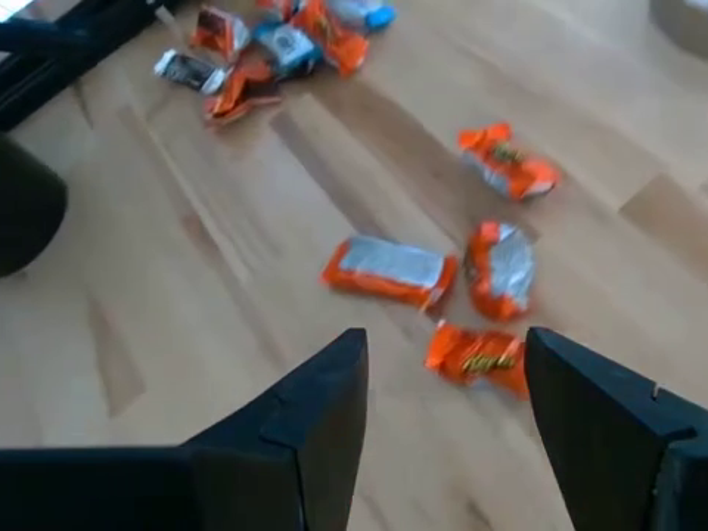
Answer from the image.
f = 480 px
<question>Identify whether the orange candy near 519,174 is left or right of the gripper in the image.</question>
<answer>right</answer>
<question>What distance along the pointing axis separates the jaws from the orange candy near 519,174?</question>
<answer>20.0 centimeters</answer>
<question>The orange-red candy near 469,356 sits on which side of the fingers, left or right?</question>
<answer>right</answer>
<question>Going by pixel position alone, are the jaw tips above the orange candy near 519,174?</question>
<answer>no</answer>
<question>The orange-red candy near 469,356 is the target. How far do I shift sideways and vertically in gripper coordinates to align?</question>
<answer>right by 2.3 centimeters, down by 8.5 centimeters</answer>
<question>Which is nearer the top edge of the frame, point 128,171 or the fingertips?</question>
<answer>point 128,171</answer>
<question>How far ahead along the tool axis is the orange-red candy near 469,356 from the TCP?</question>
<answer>13.5 centimeters</answer>
